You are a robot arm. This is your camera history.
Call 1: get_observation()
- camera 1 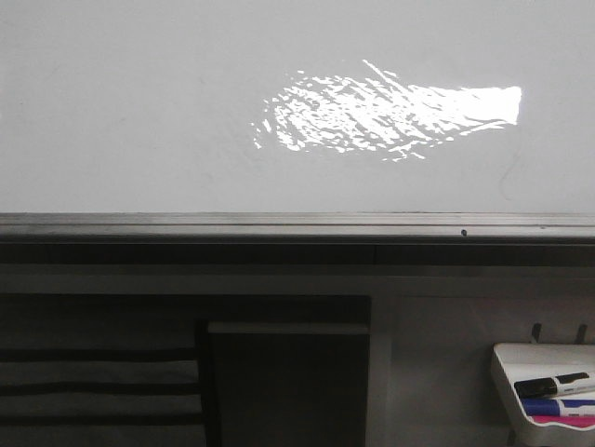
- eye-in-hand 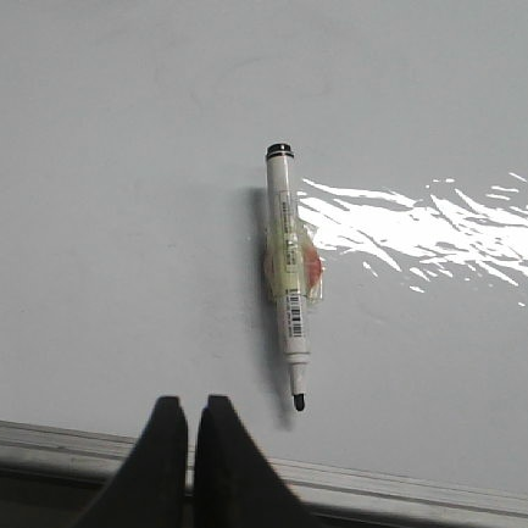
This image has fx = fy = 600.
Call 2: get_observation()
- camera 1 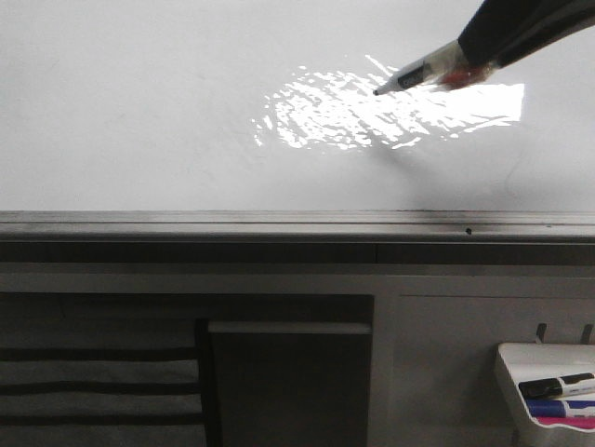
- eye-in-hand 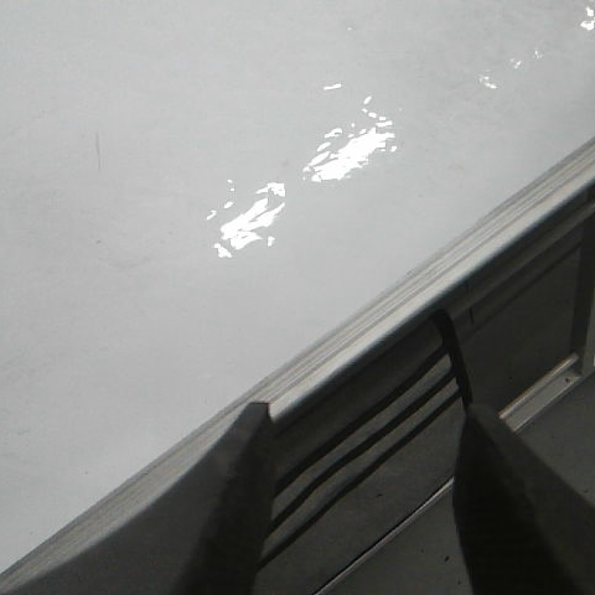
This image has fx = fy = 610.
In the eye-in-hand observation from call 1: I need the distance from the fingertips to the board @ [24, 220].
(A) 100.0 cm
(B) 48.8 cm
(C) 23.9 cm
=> (C)
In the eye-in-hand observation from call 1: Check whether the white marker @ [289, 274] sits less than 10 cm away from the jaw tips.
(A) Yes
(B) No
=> (B)
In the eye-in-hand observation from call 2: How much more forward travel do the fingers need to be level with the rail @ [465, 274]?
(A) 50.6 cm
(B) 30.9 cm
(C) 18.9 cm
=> (C)
